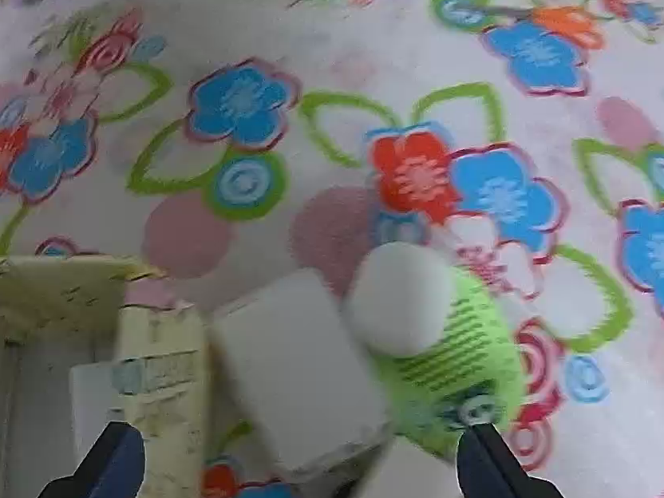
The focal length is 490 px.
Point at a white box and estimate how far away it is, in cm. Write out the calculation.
Location: (305, 383)
Opposite edges: (258, 291), (343, 461)
Apparent size = √((343 − 258)² + (461 − 291)²) = 190 px
True size ≈ 8.5 cm
Depth = focal length × true size ÷ apparent size = 490 × 8.5 ÷ 190 = 21.9 cm
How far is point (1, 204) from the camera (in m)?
0.30
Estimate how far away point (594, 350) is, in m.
0.23
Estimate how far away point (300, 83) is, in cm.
30.4
